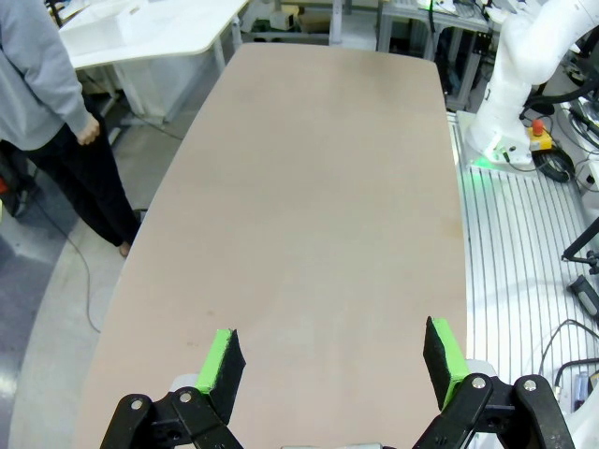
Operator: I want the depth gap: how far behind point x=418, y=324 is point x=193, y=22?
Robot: 61.6 cm.
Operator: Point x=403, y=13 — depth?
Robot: 157.7 cm.
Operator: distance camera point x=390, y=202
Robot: 62.0 cm.
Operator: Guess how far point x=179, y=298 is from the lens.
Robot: 53.2 cm.
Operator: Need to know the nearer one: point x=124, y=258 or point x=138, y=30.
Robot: Point x=138, y=30.
